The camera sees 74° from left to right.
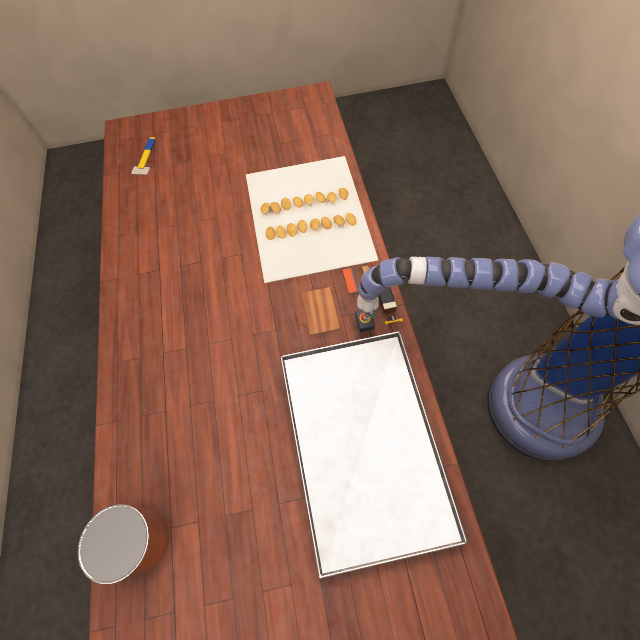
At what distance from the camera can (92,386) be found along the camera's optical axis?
2.660 meters

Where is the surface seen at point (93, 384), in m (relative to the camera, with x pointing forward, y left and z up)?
(2.665, 1.415, -0.403)

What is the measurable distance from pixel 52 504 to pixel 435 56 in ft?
13.944

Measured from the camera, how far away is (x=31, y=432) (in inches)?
100.32

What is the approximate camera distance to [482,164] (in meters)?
3.326

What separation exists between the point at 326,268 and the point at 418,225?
53.42 inches

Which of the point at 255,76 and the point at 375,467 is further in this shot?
the point at 255,76

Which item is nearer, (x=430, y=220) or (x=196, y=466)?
(x=196, y=466)

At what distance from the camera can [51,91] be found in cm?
321.5

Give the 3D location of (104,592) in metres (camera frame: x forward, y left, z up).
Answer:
(1.474, 0.745, -0.942)

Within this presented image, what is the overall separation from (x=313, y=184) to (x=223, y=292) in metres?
0.762

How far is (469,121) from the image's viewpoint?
11.506 feet

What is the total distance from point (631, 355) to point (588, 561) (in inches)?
44.24

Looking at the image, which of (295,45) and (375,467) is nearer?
(375,467)

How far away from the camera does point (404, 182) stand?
10.763ft

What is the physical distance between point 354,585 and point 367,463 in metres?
0.400

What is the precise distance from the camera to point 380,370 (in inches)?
69.74

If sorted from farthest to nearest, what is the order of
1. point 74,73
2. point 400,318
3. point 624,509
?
point 74,73 → point 624,509 → point 400,318

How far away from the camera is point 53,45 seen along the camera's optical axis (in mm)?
2949

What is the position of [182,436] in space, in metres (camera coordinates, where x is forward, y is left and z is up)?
(1.699, 0.548, -0.464)

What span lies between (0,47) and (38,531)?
3118 millimetres

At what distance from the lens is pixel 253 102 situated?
8.409 ft

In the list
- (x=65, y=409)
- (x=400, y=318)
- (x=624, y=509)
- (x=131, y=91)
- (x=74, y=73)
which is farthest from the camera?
(x=131, y=91)
